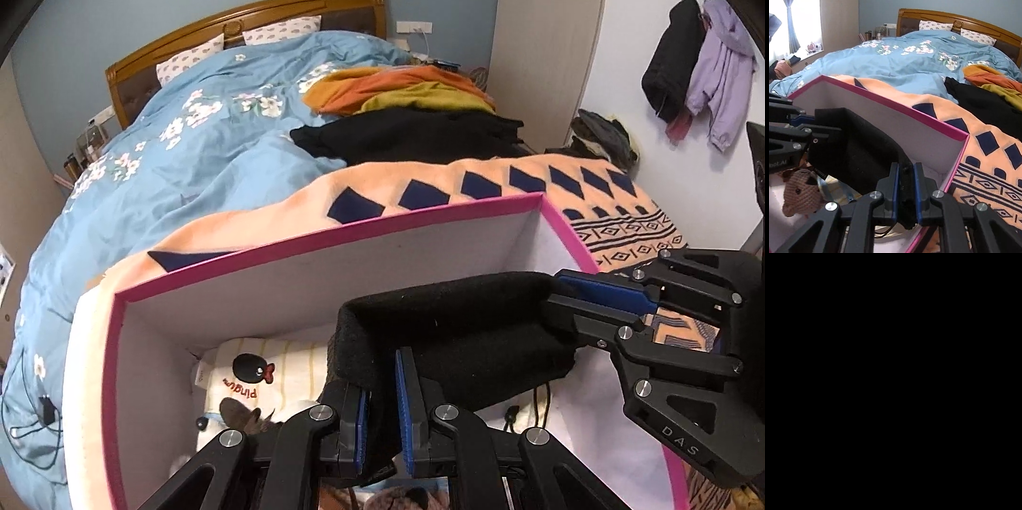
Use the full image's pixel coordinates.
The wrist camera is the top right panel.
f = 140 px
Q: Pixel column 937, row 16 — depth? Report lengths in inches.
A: The depth is 55.2 in.
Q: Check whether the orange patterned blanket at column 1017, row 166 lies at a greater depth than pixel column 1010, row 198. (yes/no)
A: yes
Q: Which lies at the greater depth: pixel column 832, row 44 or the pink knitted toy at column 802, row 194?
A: Pixel column 832, row 44 is farther.
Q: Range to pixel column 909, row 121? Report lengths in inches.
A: I'd estimate 7.3 in.
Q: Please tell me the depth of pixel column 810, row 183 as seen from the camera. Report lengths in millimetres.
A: Its depth is about 146 mm.
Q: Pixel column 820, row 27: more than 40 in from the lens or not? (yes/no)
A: yes
